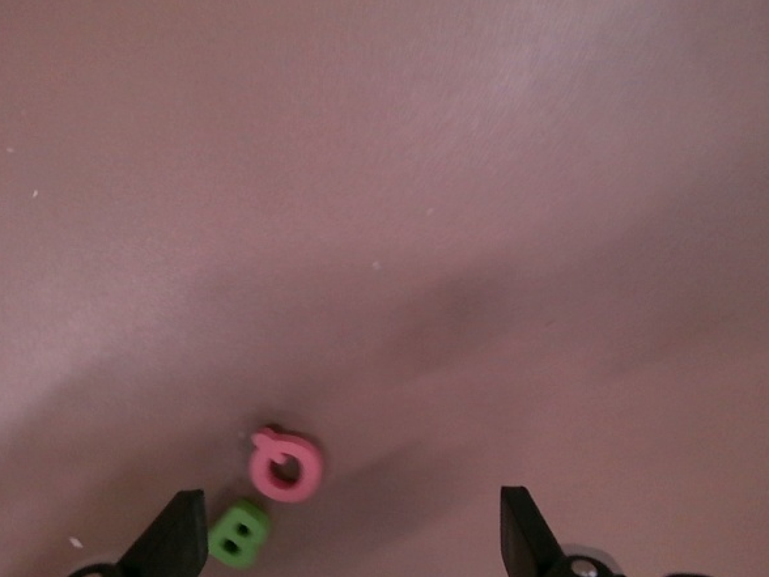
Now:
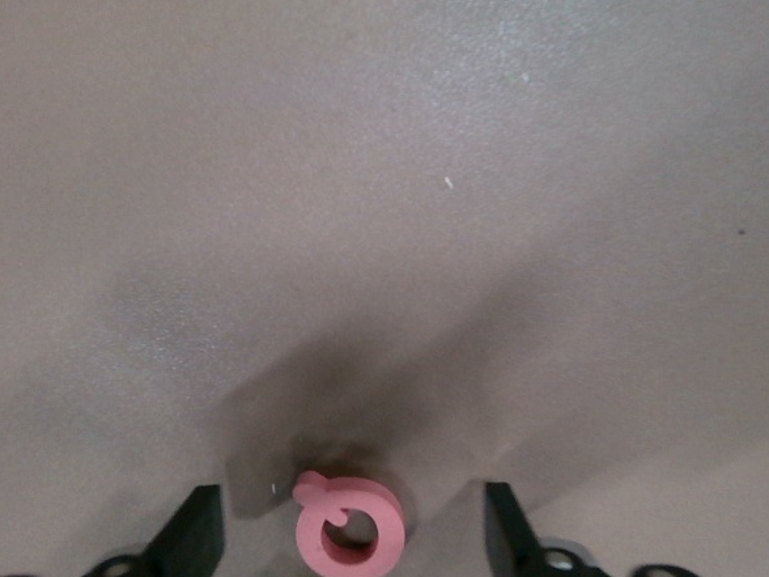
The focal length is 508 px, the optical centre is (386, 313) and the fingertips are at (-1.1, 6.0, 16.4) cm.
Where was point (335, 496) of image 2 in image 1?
[278, 444]
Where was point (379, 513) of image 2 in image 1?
[306, 459]
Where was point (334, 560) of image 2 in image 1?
[272, 485]
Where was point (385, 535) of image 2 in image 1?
[308, 473]
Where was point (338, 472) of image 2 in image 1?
[283, 429]
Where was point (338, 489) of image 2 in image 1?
[281, 440]
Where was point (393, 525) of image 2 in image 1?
[314, 467]
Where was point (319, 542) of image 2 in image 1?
[264, 472]
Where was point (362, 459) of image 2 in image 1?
[303, 420]
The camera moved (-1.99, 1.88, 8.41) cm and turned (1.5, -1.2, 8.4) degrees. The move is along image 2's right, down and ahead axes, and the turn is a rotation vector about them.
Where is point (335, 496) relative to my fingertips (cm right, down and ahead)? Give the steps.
In image 1: (278, 444)
Lens distortion: small
With the camera's turn undone = (278, 444) rotated by (-1.5, 1.2, -8.4) degrees = (310, 471)
Disparity in x = 310 - 335 = -25 px
Pixels from centre = 310 - 386 = -76 px
Depth = (focal length × move right - pixels from centre × move ahead) / disparity = (508 × (-1.99) - (-76) × 8.41) / (-25) = (-1010.92 - (-639.16)) / (-25) = -371.76 / (-25) = 14.9 cm
Right of the camera = (x - centre x) × depth / focal length = (335 - 386) × 14.9 / 508 = -1.5 cm
Down from the camera = (y - centre y) × depth / focal length = (496 - 313) × 14.9 / 508 = 5.4 cm
Offset = (right, down, depth) - fingertips = (-1.5, 5.4, 14.9) - (-1.1, 6.0, 16.4) = (-0.4, -0.6, -1.5) cm
Between the fingers? yes
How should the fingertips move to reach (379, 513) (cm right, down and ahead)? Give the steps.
In image 1: (306, 459)
Lens distortion: small
With the camera's turn undone = (306, 459) rotated by (-1.5, 1.2, -8.4) degrees = (339, 482)
Disparity in x = 339 - 379 = -40 px
Pixels from centre = 339 - 386 = -47 px
Depth = (focal length × move right - pixels from centre × move ahead) / disparity = (508 × (-1.99) - (-47) × 8.41) / (-40) = (-1010.92 - (-395.27)) / (-40) = -615.65 / (-40) = 15.4 cm
Right of the camera = (x - centre x) × depth / focal length = (379 - 386) × 15.4 / 508 = -0.2 cm
Down from the camera = (y - centre y) × depth / focal length = (513 - 313) × 15.4 / 508 = 6.1 cm
Offset = (right, down, depth) - fingertips = (-0.2, 6.1, 15.4) - (-1.1, 6.0, 16.4) = (0.9, 0.1, -1.0) cm
Between the fingers? yes
